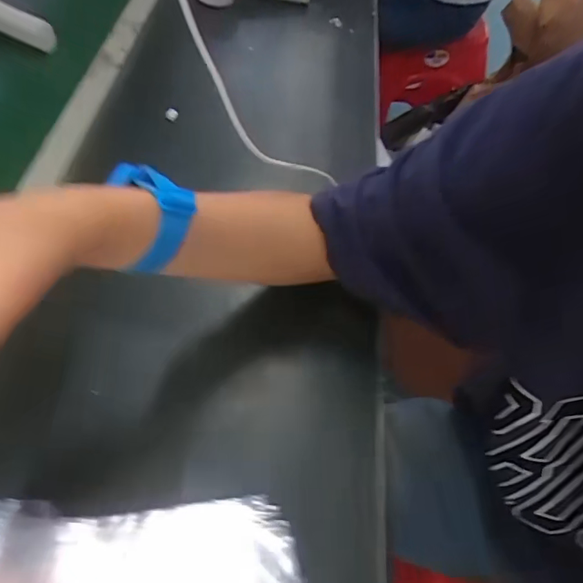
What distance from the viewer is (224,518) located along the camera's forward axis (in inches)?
12.19

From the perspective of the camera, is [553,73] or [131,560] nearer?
[553,73]

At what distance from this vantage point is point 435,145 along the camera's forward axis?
0.908 feet

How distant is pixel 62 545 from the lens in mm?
288

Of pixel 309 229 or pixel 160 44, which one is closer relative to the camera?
pixel 309 229

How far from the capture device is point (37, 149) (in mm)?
796

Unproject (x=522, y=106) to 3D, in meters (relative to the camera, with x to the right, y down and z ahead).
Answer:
(0.108, -0.086, 0.231)

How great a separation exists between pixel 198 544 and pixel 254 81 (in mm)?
581

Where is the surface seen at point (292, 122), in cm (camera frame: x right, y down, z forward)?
(0.1, -26.5, 76.3)

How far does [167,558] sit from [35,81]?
0.619 metres

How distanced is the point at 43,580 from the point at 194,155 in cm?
46.3

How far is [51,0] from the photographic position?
857 millimetres

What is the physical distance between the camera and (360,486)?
0.341 metres

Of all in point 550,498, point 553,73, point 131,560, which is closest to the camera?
point 553,73

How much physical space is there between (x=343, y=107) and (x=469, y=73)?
60.9cm

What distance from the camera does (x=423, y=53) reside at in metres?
1.179

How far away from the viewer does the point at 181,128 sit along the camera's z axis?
54.3 centimetres

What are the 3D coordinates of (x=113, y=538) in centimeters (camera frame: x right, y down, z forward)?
(-11.1, 15.3, 29.8)

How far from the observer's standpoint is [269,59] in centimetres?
64.5

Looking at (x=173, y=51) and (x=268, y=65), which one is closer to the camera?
(x=173, y=51)

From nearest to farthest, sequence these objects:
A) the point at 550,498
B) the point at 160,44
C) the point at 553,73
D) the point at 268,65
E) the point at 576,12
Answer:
the point at 553,73, the point at 550,498, the point at 160,44, the point at 268,65, the point at 576,12

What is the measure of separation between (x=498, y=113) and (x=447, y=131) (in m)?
0.038

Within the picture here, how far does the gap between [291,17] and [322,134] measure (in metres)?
0.208
